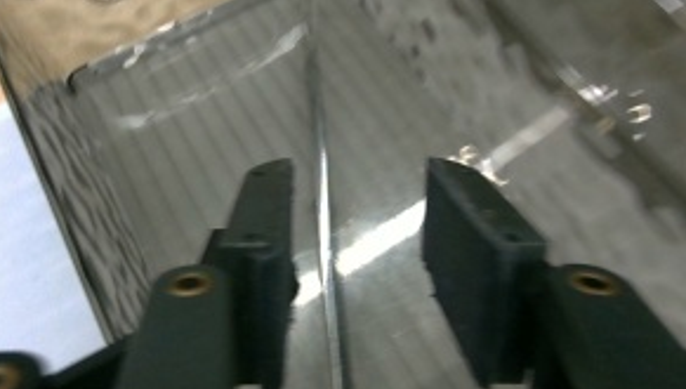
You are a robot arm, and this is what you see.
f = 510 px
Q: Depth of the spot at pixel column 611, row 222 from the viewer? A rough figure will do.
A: 18 centimetres
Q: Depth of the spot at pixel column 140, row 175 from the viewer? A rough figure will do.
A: 23 centimetres
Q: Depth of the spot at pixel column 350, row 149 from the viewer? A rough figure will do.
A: 23 centimetres
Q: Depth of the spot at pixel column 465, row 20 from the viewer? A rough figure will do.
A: 19 centimetres
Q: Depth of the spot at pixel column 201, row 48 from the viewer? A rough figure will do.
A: 25 centimetres
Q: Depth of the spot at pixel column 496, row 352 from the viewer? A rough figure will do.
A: 7 centimetres
